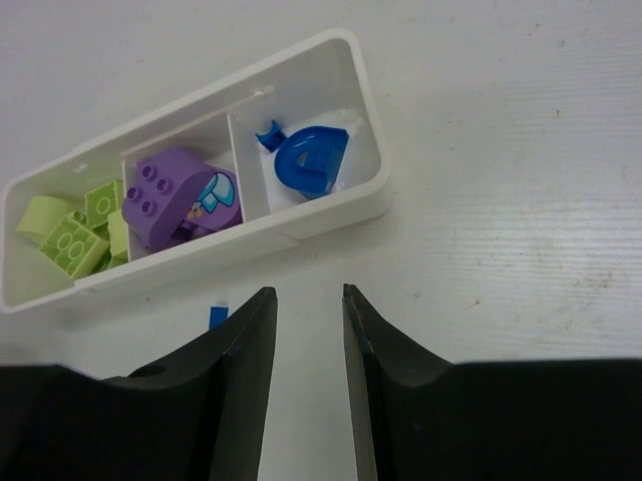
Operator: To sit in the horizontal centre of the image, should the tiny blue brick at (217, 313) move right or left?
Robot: Right
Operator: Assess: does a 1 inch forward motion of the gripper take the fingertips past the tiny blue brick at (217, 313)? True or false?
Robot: False
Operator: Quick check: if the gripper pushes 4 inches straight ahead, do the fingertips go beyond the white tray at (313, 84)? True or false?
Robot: False
